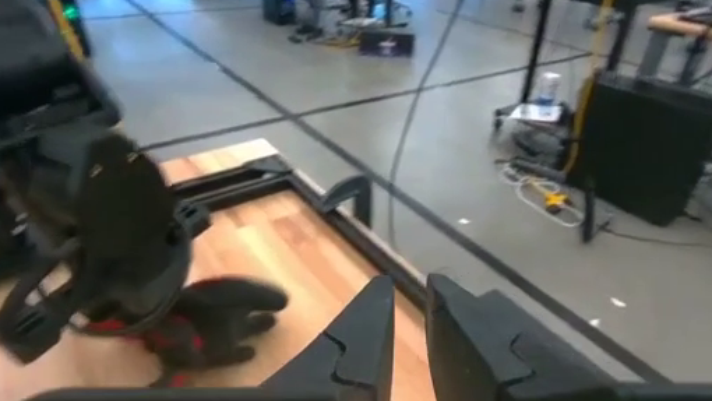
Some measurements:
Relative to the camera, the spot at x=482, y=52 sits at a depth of 4712 millimeters.
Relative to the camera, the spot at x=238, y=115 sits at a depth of 3138 millimeters.
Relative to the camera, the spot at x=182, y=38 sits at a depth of 4701 millimeters.
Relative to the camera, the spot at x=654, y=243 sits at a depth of 2015 millimeters.
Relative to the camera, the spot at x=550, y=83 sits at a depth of 3067 millimeters.
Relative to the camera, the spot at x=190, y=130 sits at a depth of 2922 millimeters.
